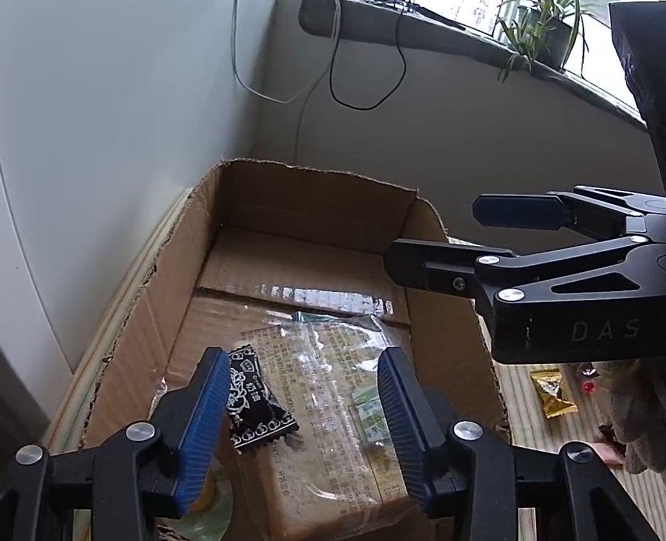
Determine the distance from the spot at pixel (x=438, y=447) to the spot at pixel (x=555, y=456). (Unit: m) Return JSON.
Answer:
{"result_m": 0.030}
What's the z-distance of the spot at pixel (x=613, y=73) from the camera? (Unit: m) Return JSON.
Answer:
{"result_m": 1.217}
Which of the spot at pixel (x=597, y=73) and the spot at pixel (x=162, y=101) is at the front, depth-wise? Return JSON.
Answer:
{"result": "spot at pixel (x=162, y=101)"}
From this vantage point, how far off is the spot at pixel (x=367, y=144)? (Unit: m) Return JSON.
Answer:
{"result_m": 0.714}
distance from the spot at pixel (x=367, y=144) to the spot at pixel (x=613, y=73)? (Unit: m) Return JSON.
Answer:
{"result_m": 1.418}
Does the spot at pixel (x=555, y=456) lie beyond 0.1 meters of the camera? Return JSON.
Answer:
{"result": false}
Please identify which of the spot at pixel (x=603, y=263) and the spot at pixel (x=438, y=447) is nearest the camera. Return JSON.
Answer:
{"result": "spot at pixel (x=438, y=447)"}
